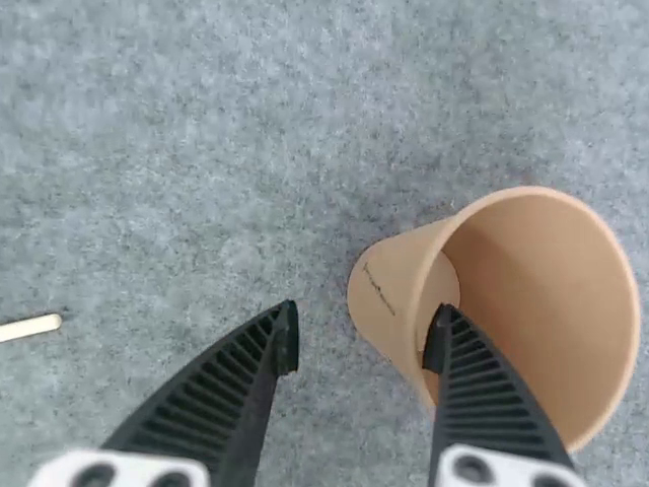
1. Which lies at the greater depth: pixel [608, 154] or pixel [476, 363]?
pixel [608, 154]
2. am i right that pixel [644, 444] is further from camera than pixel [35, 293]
yes
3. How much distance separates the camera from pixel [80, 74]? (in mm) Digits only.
182
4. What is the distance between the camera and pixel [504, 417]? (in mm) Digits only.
89
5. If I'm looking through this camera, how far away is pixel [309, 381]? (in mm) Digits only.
195
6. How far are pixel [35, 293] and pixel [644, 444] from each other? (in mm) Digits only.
296
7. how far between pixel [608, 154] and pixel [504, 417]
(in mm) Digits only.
198
